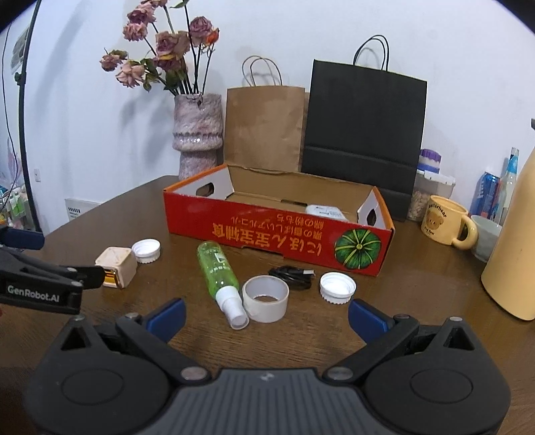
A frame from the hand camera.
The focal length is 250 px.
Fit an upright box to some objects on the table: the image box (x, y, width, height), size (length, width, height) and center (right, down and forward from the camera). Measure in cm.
white plastic cap: [215, 286, 34, 44]; [3.9, 2.1, 2.8]; [-3.4, 8.8, 22.2] cm
white tape roll: [242, 275, 47, 48]; [4.5, 4.3, 2.7]; [-0.2, 8.3, 24.1] cm

